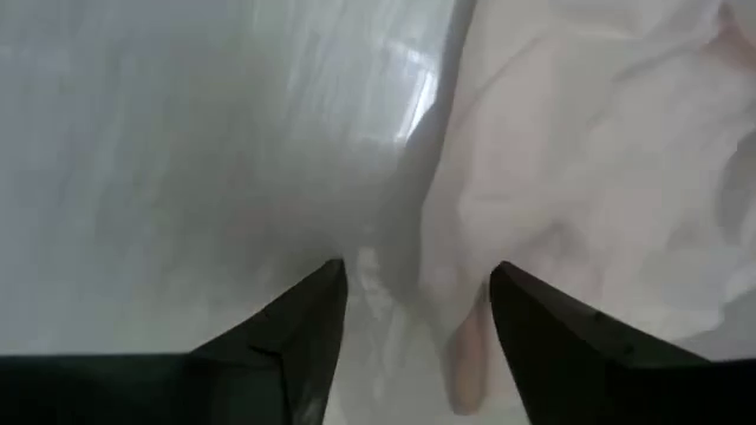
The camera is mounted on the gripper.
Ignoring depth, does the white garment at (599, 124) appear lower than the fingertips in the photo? No.
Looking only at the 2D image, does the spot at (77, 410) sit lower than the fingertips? Yes.
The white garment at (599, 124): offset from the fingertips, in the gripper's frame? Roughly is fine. Move the gripper 5 cm to the right, 4 cm up and 2 cm forward.
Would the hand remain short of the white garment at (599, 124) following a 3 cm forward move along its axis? no
